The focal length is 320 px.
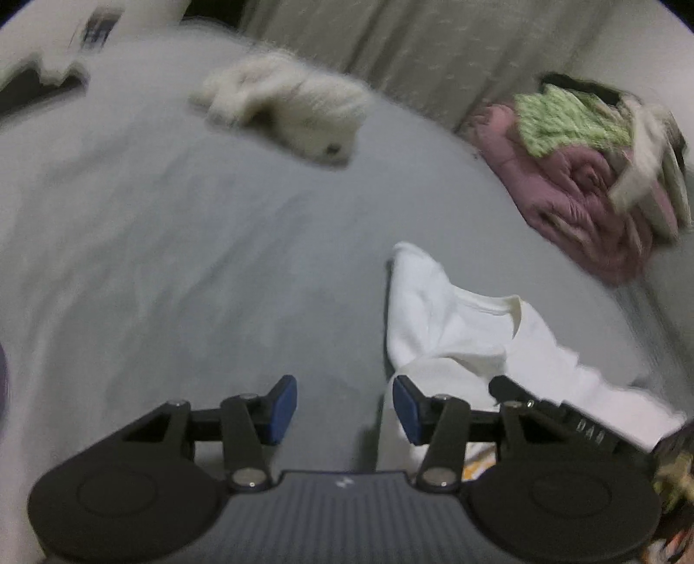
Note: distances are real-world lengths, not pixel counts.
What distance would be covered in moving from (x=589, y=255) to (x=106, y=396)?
40.87 inches

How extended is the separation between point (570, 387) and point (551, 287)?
0.850ft

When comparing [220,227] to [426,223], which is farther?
[426,223]

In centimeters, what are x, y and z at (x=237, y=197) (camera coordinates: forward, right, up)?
(26.3, -9.4, 9.5)

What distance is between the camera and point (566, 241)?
0.723m

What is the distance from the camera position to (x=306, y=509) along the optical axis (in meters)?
0.051

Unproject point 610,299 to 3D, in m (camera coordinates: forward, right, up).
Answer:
(0.733, 0.801, 0.019)

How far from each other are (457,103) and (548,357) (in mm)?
2139

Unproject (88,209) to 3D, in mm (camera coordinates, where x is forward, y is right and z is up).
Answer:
(179, -191, 72)

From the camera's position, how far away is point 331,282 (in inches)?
9.69

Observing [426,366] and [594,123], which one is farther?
[594,123]

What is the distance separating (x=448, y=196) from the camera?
52.6 cm

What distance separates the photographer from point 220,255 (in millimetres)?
212

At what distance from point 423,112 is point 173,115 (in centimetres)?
205.5

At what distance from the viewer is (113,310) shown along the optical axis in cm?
14.9

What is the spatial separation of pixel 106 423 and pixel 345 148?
0.407 meters

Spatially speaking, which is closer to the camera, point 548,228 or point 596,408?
point 596,408

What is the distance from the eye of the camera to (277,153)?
0.352 metres

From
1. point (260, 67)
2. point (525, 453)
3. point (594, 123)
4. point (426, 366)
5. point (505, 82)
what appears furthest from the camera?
point (505, 82)

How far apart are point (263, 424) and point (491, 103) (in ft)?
7.846

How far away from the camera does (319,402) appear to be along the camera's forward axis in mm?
177

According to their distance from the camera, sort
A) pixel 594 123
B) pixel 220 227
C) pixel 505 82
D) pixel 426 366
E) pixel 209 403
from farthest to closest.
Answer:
pixel 505 82 → pixel 594 123 → pixel 220 227 → pixel 426 366 → pixel 209 403

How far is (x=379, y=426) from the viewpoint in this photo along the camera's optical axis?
182 mm
